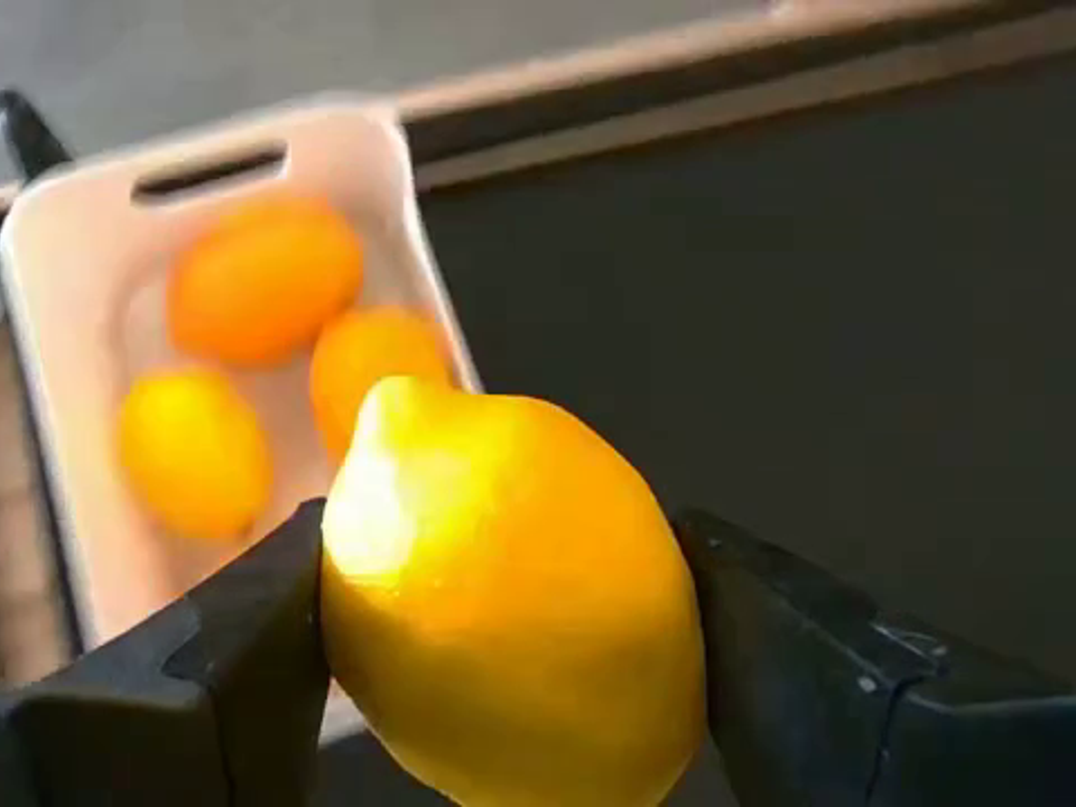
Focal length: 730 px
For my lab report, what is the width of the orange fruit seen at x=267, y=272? ~5.4 centimeters
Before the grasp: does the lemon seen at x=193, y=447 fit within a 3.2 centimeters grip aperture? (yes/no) no
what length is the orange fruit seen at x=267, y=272 ~7.7 centimeters
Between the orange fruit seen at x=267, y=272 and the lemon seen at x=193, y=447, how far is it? ~6.8 centimeters
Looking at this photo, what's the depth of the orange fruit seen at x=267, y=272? ~26.5 centimeters
